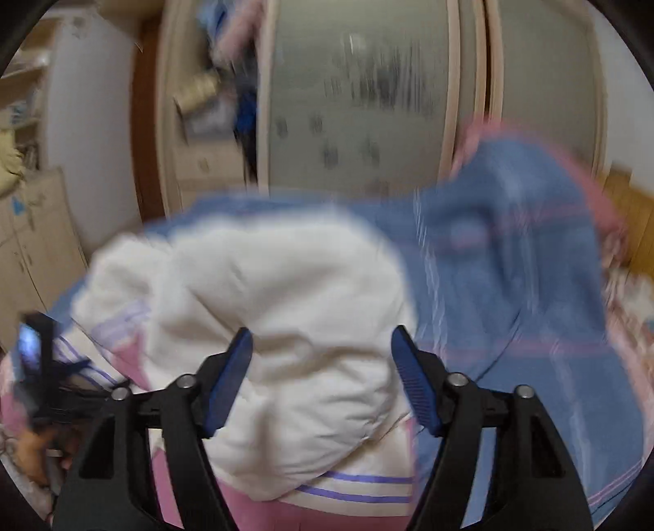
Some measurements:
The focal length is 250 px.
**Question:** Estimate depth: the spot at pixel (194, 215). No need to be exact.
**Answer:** The spot at pixel (194, 215) sits about 28 inches away.

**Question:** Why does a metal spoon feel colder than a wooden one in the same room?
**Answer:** Metal conducts heat away from your hand faster than wood does.

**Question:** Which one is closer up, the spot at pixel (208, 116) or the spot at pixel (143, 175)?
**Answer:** The spot at pixel (208, 116) is closer.

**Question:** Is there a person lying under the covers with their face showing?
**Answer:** No

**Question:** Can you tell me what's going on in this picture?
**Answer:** Two black gripper fingers with blue pads reach toward a rumpled white cloth on a bed with blue and pink bedding, with a wardrobe behind it.

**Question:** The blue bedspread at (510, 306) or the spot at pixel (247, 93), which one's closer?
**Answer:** The blue bedspread at (510, 306) is the nearer one.

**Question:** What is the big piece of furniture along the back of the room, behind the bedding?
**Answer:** A wardrobe with sliding doors

